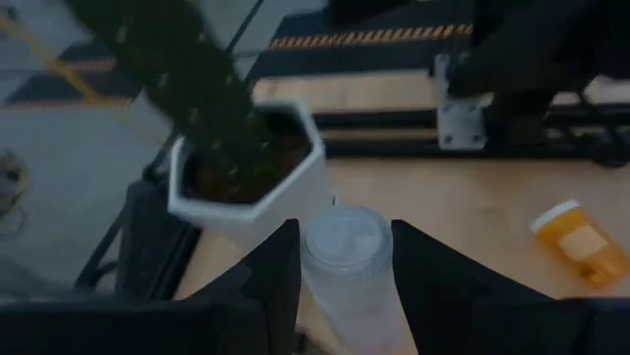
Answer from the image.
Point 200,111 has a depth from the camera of 200 mm.
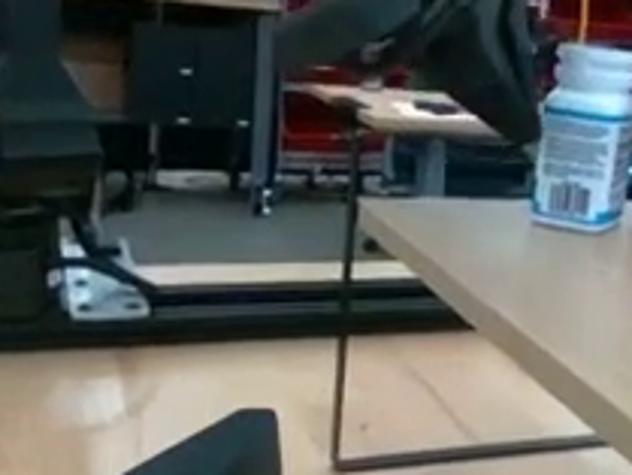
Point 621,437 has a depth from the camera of 248 mm.
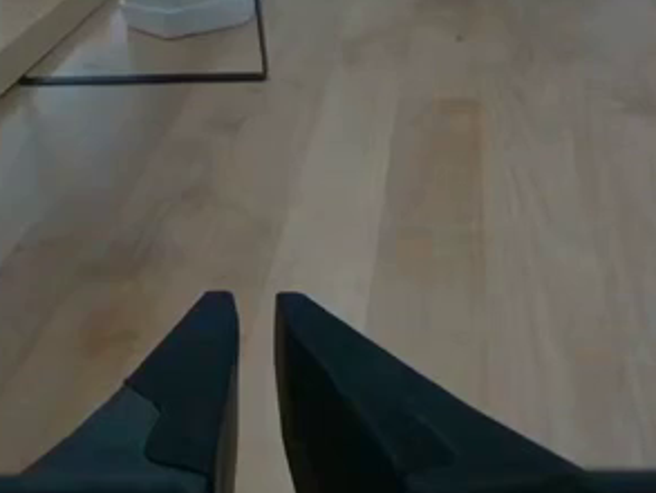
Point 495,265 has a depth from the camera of 341 mm.
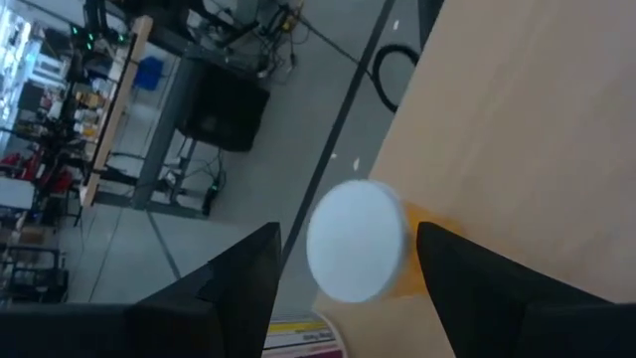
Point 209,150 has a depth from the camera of 2745 mm.
